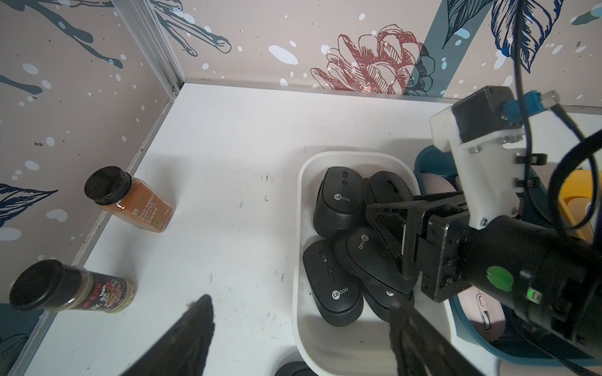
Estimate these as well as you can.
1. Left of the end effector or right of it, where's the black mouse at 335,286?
right
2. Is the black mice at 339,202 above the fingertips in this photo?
yes
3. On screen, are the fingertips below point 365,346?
no
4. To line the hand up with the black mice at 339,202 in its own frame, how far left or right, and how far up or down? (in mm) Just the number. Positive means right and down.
(52, 55)
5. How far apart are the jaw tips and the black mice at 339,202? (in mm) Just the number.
186
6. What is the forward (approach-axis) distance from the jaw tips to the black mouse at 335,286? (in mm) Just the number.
113
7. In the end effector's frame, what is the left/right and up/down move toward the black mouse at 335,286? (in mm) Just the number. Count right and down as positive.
(44, 131)
